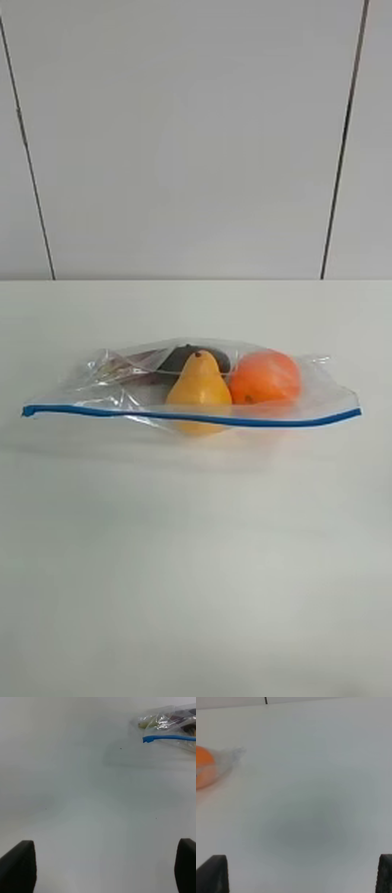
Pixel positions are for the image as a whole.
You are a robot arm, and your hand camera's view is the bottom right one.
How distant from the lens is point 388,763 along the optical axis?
0.522 meters

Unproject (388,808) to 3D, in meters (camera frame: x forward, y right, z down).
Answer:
(0.449, 0.148, 0.022)

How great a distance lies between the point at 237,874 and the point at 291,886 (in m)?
0.080

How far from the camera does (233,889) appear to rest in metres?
0.378

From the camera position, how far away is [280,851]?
0.412 metres

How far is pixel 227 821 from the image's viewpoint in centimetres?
46.4

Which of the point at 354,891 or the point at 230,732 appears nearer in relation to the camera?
the point at 354,891

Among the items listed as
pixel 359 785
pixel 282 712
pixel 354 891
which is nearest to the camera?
pixel 354 891

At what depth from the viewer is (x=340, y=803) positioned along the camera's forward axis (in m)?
0.466

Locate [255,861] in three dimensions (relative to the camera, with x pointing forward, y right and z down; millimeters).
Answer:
(406, -56, 95)

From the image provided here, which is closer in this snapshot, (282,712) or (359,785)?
(359,785)

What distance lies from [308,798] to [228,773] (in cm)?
16.7

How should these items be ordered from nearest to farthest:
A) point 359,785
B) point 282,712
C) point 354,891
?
point 354,891
point 359,785
point 282,712

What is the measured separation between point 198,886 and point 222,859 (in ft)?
0.074

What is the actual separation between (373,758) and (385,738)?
0.066 m

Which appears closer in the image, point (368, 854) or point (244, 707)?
point (368, 854)

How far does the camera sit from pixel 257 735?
24.38 inches

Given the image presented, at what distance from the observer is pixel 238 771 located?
1.786 ft

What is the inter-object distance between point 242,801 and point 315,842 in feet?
0.499

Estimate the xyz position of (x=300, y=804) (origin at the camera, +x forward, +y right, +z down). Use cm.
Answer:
(47.3, 1.1, 1.5)

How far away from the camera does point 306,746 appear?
22.79 inches

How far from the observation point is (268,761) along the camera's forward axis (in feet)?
1.829

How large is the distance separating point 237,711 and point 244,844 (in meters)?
0.391
